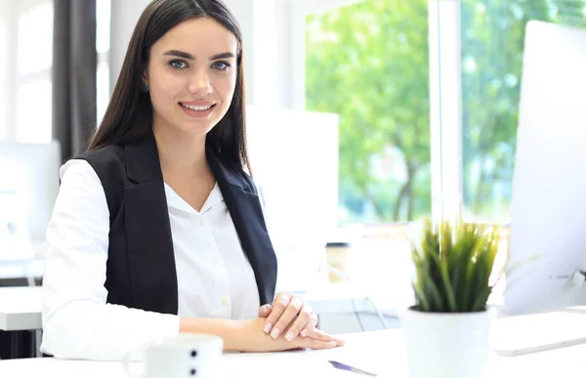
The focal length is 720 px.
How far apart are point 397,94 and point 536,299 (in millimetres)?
10301

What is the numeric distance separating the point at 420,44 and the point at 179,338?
10.9 m

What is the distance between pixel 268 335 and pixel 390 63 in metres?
10.6

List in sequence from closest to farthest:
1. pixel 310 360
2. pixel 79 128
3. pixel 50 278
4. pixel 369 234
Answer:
pixel 310 360 < pixel 50 278 < pixel 369 234 < pixel 79 128

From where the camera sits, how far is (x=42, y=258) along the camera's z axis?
3.59 metres

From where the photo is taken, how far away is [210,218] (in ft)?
5.60

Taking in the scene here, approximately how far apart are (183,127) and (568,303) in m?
0.95

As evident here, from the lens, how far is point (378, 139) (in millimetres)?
11984

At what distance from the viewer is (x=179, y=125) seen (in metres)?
1.65

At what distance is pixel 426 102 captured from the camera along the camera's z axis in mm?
11617

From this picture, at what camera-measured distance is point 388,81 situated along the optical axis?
1167 centimetres

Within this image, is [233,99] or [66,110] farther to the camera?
[66,110]

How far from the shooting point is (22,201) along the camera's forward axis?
2555 mm

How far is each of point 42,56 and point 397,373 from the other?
152 inches

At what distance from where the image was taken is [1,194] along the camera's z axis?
252cm

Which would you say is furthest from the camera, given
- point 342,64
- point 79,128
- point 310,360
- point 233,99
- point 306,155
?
point 342,64

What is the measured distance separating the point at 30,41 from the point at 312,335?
364cm

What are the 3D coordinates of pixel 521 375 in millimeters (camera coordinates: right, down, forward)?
(328, 268, 1036)

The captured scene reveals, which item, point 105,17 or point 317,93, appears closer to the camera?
point 105,17

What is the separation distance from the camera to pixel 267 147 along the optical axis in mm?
2133

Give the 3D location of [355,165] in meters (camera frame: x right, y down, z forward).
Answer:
(1.03, -0.39, 12.02)

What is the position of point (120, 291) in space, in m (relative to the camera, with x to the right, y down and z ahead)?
(-0.37, 0.22, 1.54)
